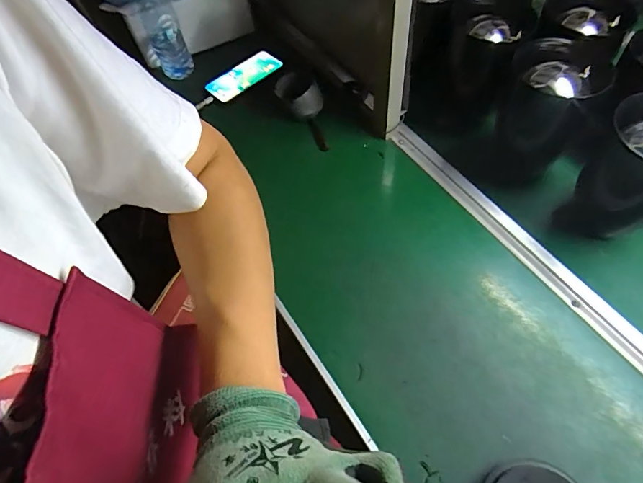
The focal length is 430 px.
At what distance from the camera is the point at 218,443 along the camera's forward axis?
0.734 feet

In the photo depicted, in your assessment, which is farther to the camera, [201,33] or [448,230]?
[201,33]

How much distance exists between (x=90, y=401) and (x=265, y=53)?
853 millimetres

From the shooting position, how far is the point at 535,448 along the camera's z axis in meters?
0.499

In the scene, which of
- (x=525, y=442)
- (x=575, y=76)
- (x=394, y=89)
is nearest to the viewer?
(x=525, y=442)

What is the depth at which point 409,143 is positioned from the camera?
0.772 m

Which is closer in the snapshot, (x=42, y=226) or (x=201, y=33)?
(x=42, y=226)

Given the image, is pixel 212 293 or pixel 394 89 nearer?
pixel 212 293

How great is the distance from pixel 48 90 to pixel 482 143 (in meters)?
0.655

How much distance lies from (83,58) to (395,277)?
1.625 ft

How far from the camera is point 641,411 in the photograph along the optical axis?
0.512 m

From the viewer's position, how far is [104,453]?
0.216 meters

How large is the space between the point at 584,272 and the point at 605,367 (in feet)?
0.543

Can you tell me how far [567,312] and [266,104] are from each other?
2.013 feet

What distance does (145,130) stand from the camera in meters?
0.250

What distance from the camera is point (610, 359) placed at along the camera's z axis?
0.545m

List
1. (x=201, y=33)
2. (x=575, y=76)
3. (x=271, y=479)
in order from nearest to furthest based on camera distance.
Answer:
(x=271, y=479) → (x=575, y=76) → (x=201, y=33)

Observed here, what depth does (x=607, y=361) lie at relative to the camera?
1.780 feet

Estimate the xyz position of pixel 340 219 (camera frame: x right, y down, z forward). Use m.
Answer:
(0.032, -0.036, 0.693)

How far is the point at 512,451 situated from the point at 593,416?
0.369 feet

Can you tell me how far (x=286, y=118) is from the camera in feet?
2.639

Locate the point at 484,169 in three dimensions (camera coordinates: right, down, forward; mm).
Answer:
(287, -127, 747)

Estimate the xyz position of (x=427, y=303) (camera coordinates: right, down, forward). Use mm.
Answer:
(150, 88, 604)
